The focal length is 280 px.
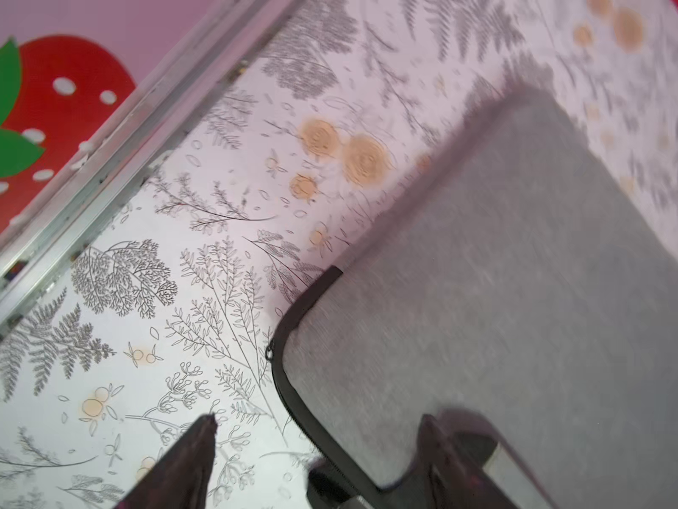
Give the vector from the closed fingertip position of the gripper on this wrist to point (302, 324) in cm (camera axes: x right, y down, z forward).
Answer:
(-1.7, -1.1, 8.7)

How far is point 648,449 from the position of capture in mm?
225

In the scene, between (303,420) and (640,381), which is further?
(640,381)

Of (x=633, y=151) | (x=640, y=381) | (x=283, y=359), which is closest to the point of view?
(x=283, y=359)

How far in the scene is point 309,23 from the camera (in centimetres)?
22.6

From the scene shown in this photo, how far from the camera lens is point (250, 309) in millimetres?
208

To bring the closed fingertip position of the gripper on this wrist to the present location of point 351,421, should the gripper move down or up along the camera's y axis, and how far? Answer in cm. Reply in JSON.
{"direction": "down", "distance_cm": 4.6}

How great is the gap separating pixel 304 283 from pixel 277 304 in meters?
0.026

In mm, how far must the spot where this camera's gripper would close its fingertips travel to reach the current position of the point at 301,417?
94

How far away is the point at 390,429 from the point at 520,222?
6.47 inches

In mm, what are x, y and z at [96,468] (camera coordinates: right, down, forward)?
(-168, 139, 181)

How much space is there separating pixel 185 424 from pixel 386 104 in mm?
277

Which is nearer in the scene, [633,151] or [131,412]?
[131,412]

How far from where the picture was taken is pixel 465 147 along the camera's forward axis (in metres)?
0.219

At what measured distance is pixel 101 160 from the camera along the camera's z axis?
0.191 m

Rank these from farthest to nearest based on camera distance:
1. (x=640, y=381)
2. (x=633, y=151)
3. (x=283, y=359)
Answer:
(x=633, y=151) > (x=640, y=381) > (x=283, y=359)

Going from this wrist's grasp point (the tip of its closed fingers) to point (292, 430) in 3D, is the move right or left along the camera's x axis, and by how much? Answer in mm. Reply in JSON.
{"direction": "left", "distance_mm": 30}

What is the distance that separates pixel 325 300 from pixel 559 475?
202mm

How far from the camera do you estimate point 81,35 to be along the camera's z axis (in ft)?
0.594

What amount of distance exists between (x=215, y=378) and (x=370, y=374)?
112mm

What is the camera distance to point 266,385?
0.683ft

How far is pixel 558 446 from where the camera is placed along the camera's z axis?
0.208 m

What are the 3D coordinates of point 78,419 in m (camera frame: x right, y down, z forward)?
(-0.180, 0.106, 0.180)

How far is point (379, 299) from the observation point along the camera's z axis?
0.196 m

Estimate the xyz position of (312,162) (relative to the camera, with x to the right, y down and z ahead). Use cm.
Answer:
(-2.2, -6.7, 22.3)

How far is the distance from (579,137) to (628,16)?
0.165 m
